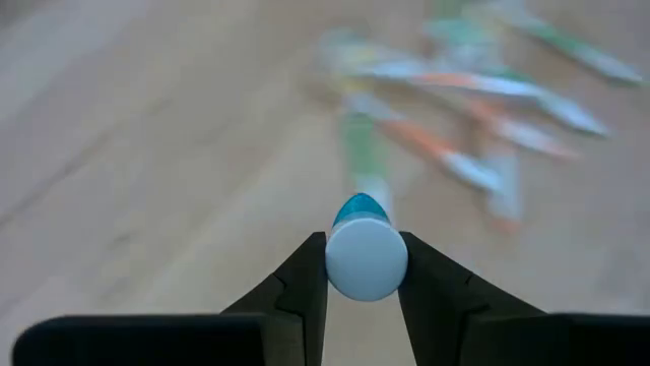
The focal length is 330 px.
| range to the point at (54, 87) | 22 cm. |
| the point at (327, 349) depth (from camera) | 23 cm. |
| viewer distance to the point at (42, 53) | 22 cm. |
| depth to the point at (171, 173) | 23 cm. |
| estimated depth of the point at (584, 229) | 29 cm. |
